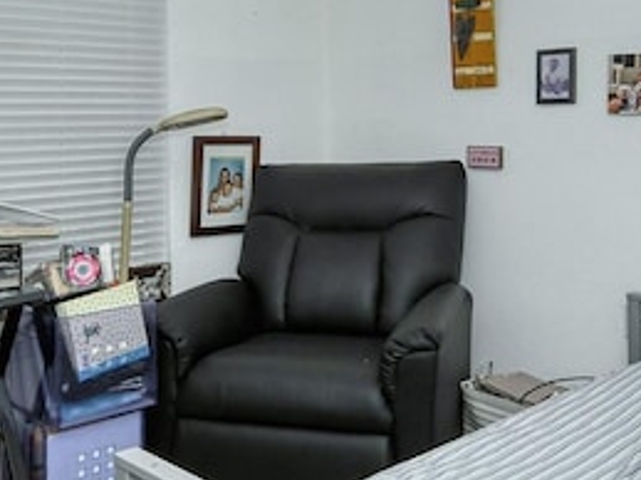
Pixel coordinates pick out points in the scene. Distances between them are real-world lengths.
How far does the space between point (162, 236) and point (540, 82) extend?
1.63 metres

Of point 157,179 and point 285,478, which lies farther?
point 157,179

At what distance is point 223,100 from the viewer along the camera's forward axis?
146 inches

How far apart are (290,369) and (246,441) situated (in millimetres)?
270

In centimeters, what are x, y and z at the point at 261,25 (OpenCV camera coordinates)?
(-26, -96, 382)

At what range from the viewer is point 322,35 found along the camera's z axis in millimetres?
4032

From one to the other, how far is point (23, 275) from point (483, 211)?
1720 mm

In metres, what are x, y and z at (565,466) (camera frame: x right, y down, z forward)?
(0.55, 0.50, 1.99)

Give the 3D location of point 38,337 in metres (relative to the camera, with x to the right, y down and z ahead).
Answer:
(-0.89, 0.30, 2.86)

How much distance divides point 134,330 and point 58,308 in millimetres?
255

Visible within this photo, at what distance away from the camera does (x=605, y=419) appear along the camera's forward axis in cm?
229

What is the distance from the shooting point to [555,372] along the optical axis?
3264 mm

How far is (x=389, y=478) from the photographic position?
1.90 meters

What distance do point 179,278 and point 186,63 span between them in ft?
2.93

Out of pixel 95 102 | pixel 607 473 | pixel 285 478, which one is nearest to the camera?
pixel 607 473

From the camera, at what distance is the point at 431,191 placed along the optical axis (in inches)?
130

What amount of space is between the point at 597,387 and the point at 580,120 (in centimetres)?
103

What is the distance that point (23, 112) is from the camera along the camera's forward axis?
316 centimetres

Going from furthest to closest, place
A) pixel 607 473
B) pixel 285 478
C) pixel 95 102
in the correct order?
pixel 95 102
pixel 285 478
pixel 607 473

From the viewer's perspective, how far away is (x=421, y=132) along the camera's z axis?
3.66 metres

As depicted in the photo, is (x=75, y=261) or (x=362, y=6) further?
(x=362, y=6)

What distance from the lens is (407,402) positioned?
8.75 feet

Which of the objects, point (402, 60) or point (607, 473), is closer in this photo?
point (607, 473)
